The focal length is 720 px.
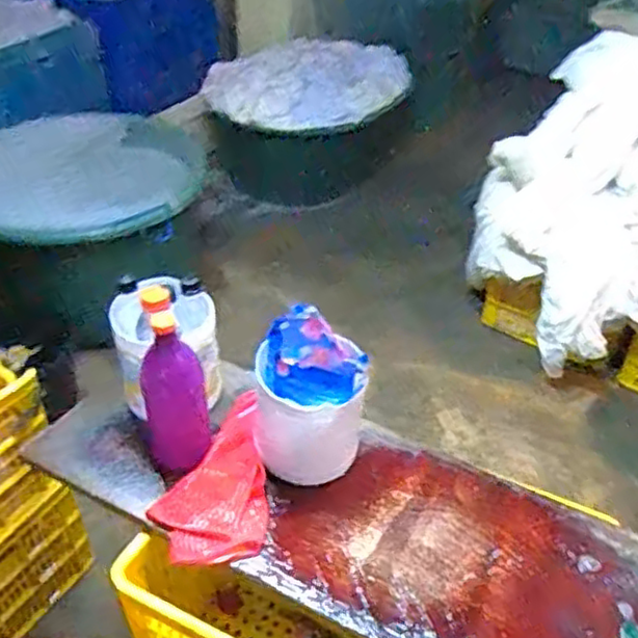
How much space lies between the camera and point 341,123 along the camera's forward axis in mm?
2746

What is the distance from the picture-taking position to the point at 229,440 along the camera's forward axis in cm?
104.9

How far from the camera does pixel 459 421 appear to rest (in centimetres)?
189.8

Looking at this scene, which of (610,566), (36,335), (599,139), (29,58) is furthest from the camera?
(29,58)

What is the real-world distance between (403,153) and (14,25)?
141.8 cm

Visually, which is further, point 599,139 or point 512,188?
point 512,188

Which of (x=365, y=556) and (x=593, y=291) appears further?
(x=593, y=291)

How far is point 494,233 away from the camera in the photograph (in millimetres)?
2069

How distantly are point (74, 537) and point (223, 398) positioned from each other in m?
0.63

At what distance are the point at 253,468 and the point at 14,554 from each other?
2.151 feet

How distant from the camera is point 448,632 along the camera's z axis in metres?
0.84

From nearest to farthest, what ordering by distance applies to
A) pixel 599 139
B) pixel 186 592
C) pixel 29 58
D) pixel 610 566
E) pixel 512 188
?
pixel 610 566 → pixel 186 592 → pixel 599 139 → pixel 512 188 → pixel 29 58

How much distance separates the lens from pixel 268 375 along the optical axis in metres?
0.95

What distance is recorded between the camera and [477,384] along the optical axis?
194.9 cm

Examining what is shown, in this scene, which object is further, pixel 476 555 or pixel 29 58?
pixel 29 58

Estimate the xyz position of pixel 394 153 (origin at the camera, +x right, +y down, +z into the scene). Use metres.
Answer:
(0.285, -0.619, 2.832)

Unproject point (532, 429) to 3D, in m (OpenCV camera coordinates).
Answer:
(0.563, 0.295, 1.898)

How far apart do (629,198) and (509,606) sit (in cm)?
124.5

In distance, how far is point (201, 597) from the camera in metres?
1.16

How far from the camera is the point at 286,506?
980 mm

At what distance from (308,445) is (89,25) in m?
2.04

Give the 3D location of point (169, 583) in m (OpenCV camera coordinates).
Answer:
(-0.244, 0.433, 1.142)

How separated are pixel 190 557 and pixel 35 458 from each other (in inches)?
11.06
